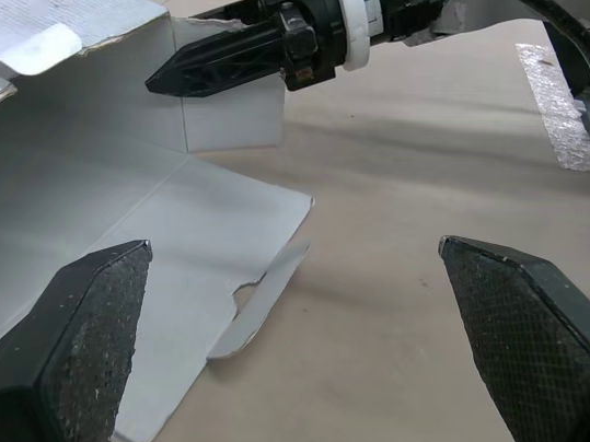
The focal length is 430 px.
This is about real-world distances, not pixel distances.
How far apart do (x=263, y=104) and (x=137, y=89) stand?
0.07 meters

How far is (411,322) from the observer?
0.618ft

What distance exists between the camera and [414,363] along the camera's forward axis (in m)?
0.17

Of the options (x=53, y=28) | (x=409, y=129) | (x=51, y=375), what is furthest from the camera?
(x=409, y=129)

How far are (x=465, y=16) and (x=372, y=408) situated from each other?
0.19 metres

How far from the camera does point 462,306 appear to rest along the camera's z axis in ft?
0.31

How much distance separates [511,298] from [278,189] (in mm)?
180

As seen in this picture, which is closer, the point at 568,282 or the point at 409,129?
the point at 568,282

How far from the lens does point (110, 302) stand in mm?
75

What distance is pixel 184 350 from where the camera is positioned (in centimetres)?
17.3

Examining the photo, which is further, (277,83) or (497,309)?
(277,83)

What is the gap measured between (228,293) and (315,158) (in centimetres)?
11.4

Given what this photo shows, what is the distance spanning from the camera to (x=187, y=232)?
0.723 feet

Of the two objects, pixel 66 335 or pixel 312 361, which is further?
pixel 312 361

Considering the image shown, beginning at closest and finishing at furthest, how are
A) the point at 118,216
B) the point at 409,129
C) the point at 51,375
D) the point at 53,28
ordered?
the point at 51,375
the point at 53,28
the point at 118,216
the point at 409,129

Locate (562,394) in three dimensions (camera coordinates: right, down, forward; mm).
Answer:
(39, 26, 65)

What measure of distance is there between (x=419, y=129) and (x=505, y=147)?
0.06 metres

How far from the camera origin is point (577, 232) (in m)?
0.24

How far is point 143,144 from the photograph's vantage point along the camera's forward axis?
0.27 m

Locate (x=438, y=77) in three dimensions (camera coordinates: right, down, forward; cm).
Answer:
(11.7, -11.8, 35.9)

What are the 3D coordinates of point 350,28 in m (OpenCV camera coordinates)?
(0.026, -0.090, 0.204)

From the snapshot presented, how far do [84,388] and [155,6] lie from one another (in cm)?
18.4

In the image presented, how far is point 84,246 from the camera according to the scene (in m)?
0.21
